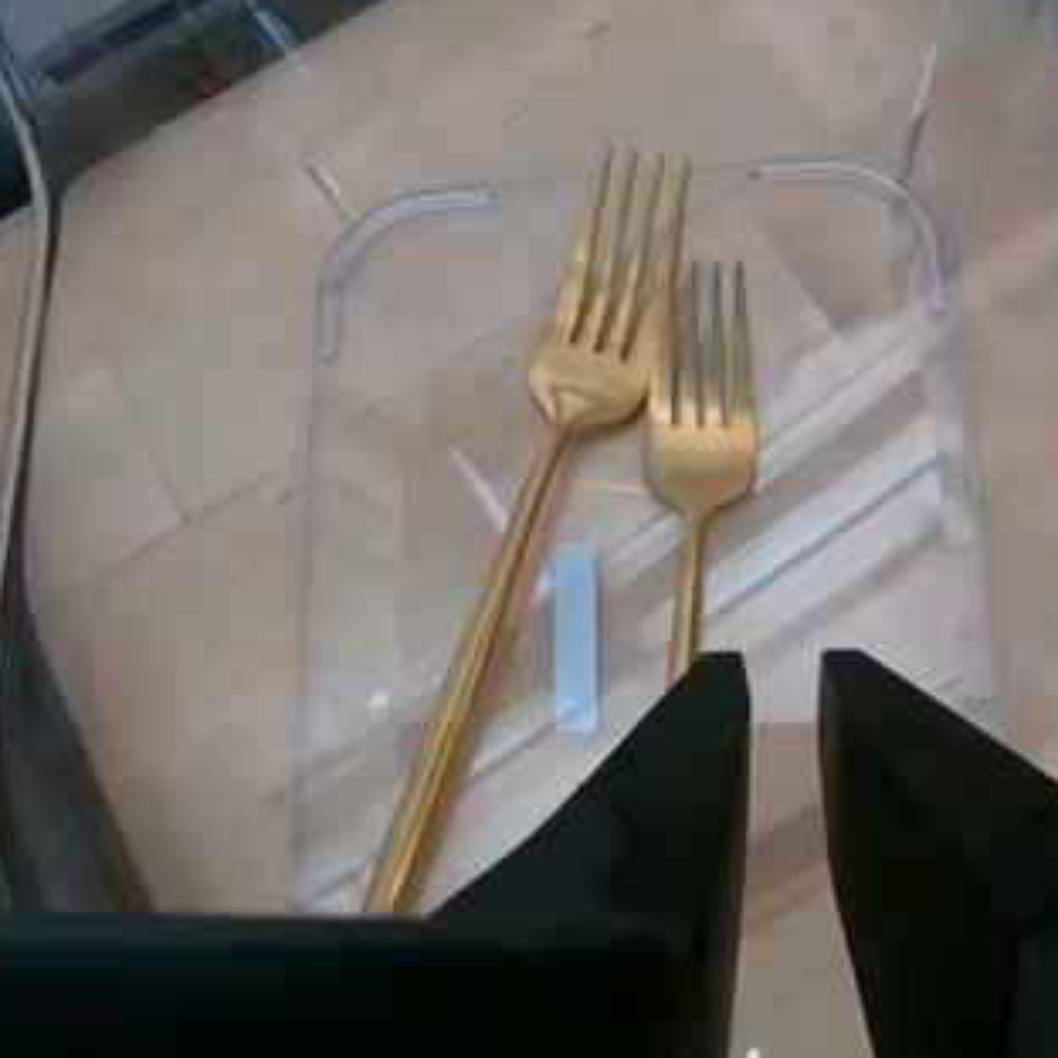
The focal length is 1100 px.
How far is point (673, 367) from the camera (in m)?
0.244
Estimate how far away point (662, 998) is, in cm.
3.8
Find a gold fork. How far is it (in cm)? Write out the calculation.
Pixel: (700, 456)
Endpoints: (700, 262), (700, 622)
Span in pixels = 622 − 262 = 360 px
True span ≈ 8.2 cm
Depth = focal length × true span / span in pixels = 1100 × 8.2 / 360 = 25.1 cm
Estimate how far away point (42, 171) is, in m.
0.269
